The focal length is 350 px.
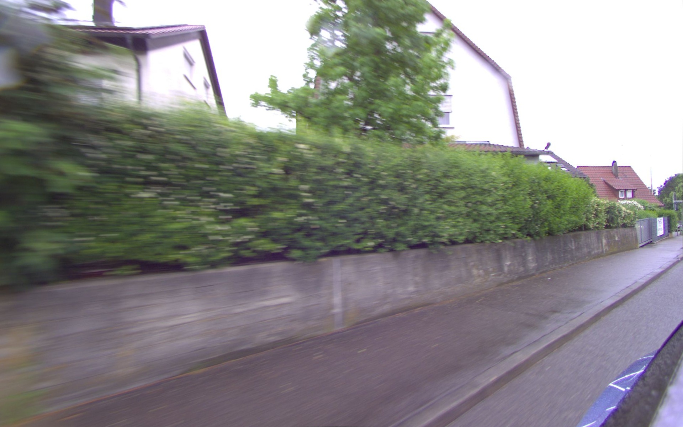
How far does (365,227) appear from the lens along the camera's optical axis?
4.62 meters

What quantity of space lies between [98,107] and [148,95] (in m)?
0.40

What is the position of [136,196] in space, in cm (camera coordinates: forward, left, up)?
(289, 164, 10)

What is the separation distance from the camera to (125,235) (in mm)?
2828

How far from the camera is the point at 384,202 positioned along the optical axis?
4.78 metres

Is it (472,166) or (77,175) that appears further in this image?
(472,166)

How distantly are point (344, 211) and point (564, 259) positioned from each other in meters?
7.87

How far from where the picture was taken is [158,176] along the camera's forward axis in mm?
2998

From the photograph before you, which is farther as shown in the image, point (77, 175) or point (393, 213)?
point (393, 213)

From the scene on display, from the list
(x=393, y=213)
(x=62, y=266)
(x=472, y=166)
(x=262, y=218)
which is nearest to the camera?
(x=62, y=266)

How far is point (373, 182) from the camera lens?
464cm

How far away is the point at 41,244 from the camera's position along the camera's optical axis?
240 cm

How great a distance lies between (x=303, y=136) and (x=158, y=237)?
71.2 inches

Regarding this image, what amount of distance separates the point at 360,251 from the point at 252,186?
179 centimetres

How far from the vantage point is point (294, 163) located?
12.6 ft

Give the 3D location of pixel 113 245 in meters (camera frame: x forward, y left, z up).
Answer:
(2.77, 1.75, -0.27)

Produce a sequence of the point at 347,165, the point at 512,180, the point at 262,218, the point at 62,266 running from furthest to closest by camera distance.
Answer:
the point at 512,180
the point at 347,165
the point at 262,218
the point at 62,266

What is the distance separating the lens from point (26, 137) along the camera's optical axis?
2.33m

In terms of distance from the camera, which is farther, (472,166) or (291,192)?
(472,166)

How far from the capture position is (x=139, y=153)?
290cm

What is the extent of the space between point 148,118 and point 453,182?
4.26m

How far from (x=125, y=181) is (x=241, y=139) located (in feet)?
3.65

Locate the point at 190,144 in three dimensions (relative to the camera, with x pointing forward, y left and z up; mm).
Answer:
(3170, 1319, 559)
